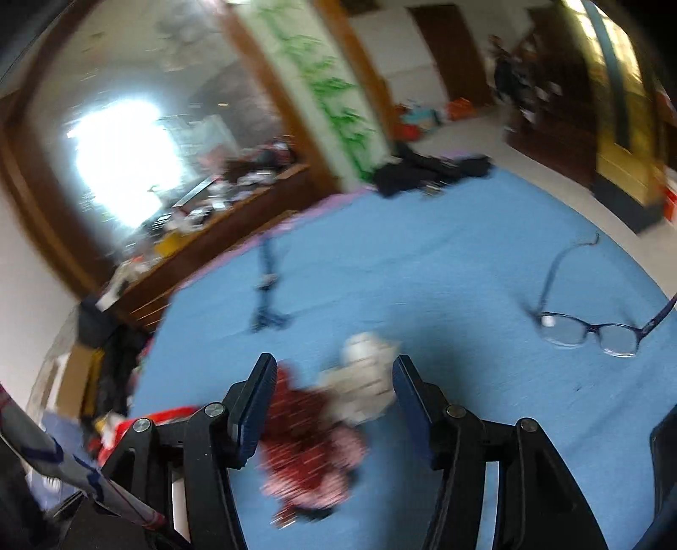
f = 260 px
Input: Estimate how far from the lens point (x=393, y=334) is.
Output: Its depth is about 27.4 centimetres.
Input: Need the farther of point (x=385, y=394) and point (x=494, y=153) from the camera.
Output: Point (x=494, y=153).
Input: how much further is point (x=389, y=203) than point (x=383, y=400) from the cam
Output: 28.9 centimetres more distance.
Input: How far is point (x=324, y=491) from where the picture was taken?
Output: 15.2 centimetres from the camera.
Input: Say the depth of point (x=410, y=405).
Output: The depth is 8.7 centimetres.
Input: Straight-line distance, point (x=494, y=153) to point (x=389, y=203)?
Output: They're about 234.8 centimetres apart.
